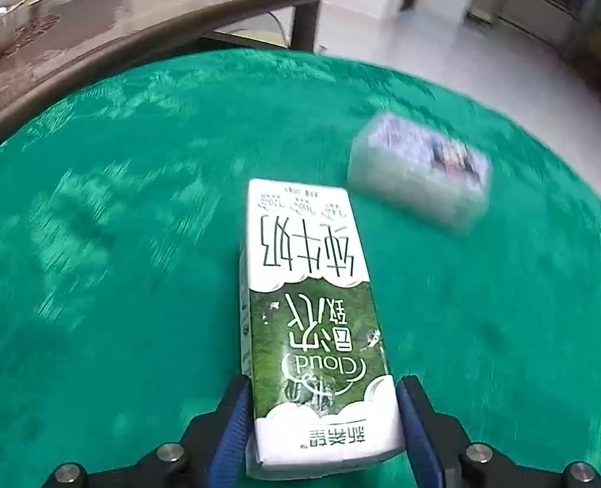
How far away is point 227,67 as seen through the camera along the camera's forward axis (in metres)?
0.345

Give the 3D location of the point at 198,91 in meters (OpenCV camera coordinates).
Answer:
(-0.095, -0.143, 0.306)

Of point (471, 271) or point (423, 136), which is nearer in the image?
point (471, 271)

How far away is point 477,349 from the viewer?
167mm

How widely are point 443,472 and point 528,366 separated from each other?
0.138 metres

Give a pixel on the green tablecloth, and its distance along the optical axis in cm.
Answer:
(36, 293), 16.0 cm

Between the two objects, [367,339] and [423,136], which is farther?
[423,136]

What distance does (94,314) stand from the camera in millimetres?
158

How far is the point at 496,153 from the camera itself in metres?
0.303

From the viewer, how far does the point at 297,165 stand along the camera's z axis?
245mm

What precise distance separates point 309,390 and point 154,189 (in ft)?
0.559

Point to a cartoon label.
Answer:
[428, 150]

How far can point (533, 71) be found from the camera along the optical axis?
7.615ft

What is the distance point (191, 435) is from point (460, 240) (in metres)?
0.198

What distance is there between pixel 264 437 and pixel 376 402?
0.116 ft

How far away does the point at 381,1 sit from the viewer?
1958mm

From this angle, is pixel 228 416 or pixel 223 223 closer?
pixel 228 416

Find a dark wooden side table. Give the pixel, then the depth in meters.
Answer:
(93, 21), 0.400 meters

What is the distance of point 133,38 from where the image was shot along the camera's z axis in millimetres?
342

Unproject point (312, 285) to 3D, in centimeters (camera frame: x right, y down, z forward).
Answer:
(0.4, 1.5, 12.6)
